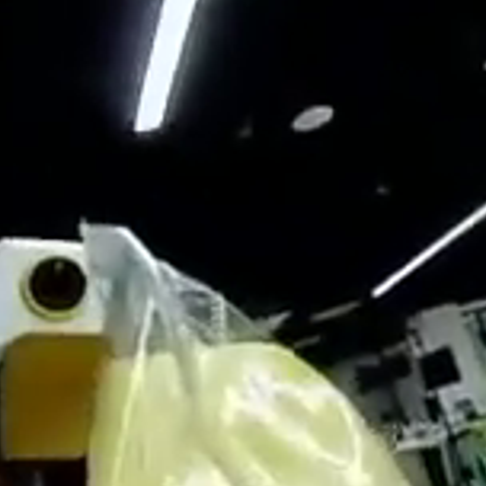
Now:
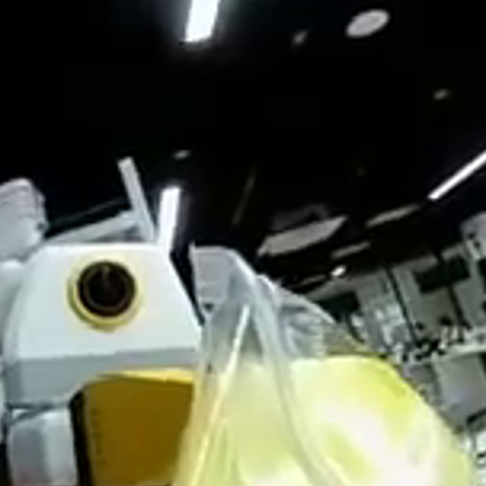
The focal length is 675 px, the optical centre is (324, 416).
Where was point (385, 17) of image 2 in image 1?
[330, 112]
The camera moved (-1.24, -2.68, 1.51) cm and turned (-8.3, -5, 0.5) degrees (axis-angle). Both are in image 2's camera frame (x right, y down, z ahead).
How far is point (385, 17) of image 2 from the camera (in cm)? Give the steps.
Same point in image 1: (330, 112)
Lens distortion: too large to triangulate
Estimated depth ≈ 322.4 cm
